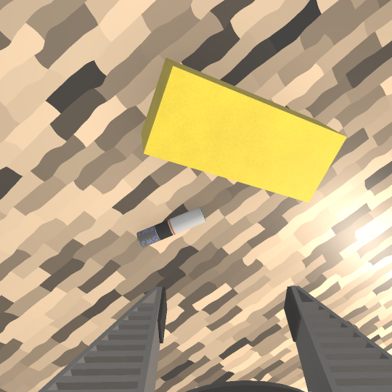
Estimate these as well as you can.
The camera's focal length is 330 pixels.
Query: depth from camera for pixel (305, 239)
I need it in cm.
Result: 24.6cm
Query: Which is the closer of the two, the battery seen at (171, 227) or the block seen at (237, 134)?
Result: the block
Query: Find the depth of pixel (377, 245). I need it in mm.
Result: 264mm
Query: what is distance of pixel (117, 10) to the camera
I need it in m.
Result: 0.156m
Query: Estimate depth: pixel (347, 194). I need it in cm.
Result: 23.3cm
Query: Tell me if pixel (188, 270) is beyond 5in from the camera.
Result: yes
